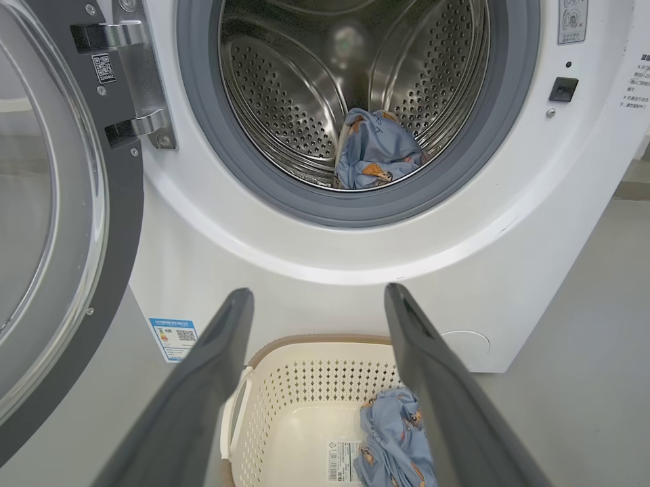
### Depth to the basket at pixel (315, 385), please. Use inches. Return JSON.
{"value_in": 19.7}

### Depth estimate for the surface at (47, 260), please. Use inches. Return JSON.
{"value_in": 8.9}

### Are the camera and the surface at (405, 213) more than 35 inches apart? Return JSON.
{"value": false}

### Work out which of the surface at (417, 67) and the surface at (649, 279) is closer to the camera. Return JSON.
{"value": "surface at (417, 67)"}

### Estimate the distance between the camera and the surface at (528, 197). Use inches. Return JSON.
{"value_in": 14.1}

